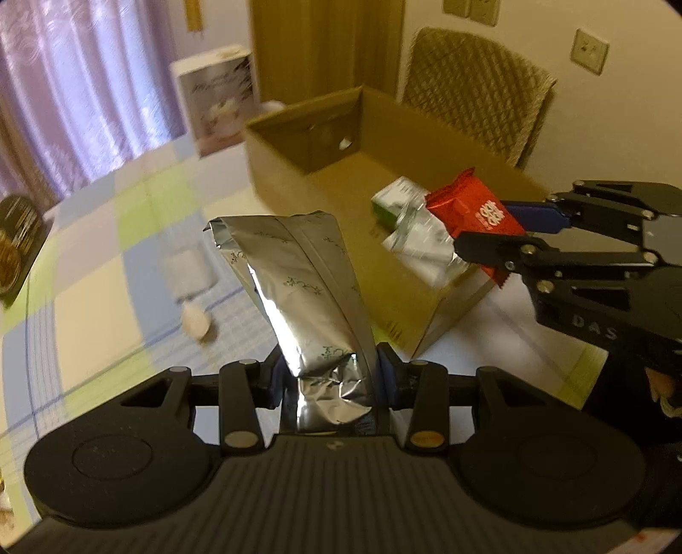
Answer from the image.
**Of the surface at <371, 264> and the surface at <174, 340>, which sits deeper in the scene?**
The surface at <174, 340>

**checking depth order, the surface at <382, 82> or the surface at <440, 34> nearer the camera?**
The surface at <440, 34>

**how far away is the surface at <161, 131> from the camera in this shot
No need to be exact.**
~1228 millimetres

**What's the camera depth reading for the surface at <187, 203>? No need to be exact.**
~468 millimetres

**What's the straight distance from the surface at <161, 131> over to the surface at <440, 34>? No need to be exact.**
~1244 millimetres

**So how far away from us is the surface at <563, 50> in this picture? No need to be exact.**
~452 millimetres

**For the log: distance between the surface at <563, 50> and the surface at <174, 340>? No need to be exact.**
~931 millimetres

